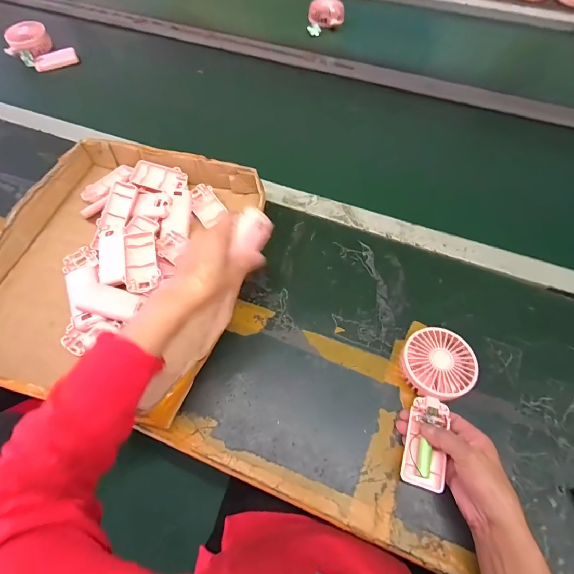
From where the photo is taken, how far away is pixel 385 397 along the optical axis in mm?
444

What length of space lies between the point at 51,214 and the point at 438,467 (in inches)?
26.20

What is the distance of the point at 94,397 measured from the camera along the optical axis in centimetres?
29.9

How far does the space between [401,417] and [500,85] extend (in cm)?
114.7

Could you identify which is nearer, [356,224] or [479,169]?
[356,224]

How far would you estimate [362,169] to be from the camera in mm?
921

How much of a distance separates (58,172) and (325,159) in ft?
2.114

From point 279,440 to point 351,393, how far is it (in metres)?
0.108

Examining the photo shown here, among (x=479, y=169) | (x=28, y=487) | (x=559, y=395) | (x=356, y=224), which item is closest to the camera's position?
(x=28, y=487)

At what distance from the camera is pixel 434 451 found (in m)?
0.390

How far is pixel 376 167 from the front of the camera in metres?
0.898

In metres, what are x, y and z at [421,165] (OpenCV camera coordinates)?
(0.320, -0.289, 0.817)

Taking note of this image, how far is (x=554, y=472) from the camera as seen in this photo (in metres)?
0.400

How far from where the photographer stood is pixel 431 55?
1.064 meters

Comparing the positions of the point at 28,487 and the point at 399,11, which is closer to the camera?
the point at 28,487

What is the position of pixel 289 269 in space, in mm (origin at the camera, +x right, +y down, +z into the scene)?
(4, -28, 535)

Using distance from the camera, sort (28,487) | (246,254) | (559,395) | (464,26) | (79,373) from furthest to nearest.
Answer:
(464,26) → (559,395) → (246,254) → (79,373) → (28,487)

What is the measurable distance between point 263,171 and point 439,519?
2.993 ft

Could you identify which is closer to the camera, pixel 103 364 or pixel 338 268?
pixel 103 364

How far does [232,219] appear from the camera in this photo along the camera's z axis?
0.395 m

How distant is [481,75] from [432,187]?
55.1cm

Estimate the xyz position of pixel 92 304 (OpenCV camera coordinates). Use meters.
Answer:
(-0.269, 0.025, 0.475)

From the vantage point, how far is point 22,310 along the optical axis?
0.503 metres
